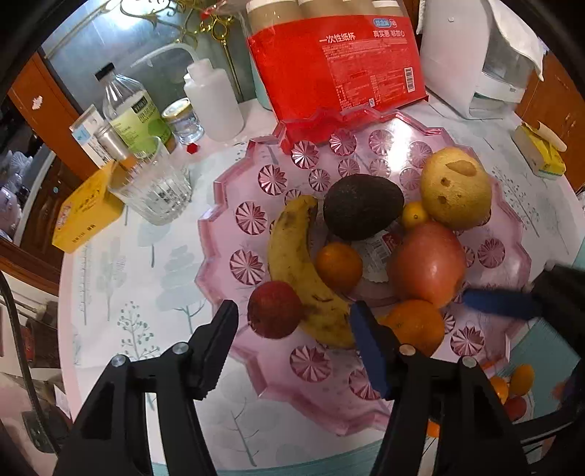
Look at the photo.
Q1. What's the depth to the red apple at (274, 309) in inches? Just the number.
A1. 4.9

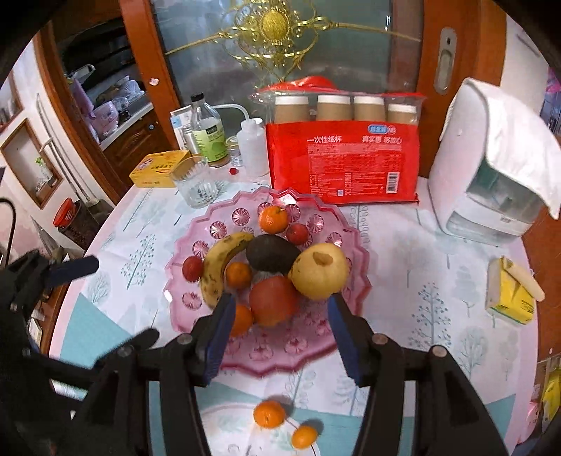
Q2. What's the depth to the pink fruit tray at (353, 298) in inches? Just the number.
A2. 9.3

